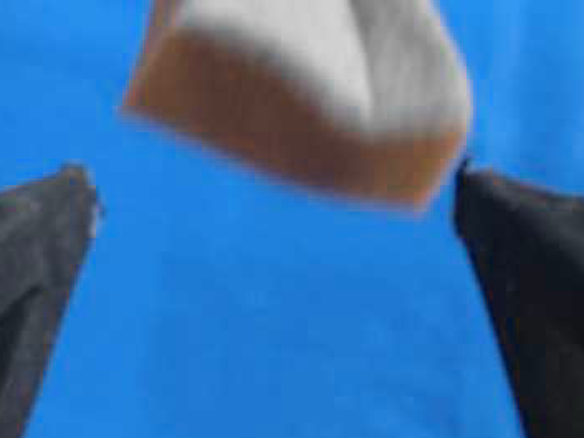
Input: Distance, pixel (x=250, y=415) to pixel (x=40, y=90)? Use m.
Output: Approximately 0.123 m
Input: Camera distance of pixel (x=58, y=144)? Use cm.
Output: Approximately 32.8 cm
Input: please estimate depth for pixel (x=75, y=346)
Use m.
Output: Approximately 0.303 m
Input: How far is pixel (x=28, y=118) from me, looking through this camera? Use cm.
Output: Approximately 33.0 cm
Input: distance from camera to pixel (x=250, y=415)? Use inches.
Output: Approximately 12.0 in
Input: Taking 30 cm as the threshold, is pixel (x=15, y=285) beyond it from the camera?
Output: Nope
